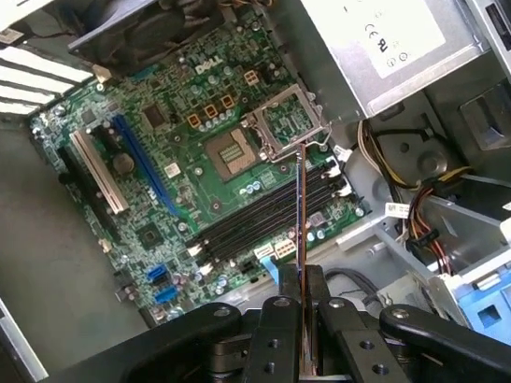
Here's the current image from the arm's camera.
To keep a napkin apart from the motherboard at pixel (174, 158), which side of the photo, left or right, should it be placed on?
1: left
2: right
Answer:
2
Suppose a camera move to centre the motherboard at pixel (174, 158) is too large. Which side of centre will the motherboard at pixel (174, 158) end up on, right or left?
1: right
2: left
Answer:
1
